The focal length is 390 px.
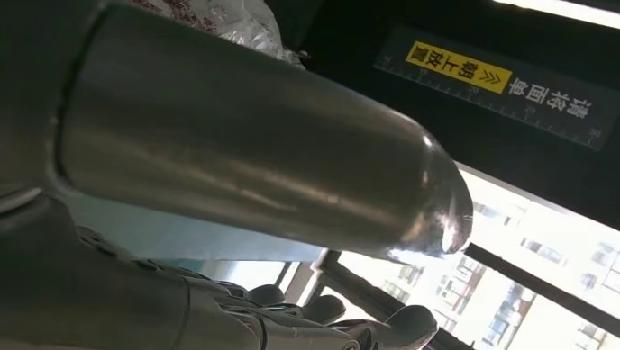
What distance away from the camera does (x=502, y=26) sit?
32.4cm

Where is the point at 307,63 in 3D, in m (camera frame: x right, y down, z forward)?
(-0.002, -0.115, 0.402)

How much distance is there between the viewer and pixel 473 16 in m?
0.34

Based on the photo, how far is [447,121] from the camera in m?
0.33

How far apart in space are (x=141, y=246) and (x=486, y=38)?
390mm

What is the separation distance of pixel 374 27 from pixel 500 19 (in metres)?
0.11

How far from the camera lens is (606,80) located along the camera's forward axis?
0.28 m

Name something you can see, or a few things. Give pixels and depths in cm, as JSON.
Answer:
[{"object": "yellow-and-white label", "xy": [501, 83], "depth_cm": 31.6}]

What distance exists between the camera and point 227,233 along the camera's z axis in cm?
52.5

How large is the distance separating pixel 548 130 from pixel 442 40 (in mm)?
120

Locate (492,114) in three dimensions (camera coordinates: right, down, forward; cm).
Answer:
(15.0, -5.0, 31.5)

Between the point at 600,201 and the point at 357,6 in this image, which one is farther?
the point at 357,6

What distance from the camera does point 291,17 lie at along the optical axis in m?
0.38

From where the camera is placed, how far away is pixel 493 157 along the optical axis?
0.31 m

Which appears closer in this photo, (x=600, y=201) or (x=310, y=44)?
(x=600, y=201)

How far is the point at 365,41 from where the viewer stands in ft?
1.24

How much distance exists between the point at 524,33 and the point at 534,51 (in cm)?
1.8
